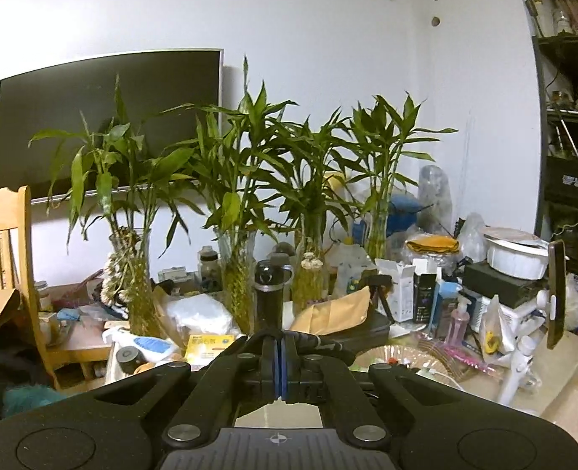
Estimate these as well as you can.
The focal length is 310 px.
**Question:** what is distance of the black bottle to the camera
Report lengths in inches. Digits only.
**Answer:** 25.7

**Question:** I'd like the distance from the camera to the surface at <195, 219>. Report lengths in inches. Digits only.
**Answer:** 49.4

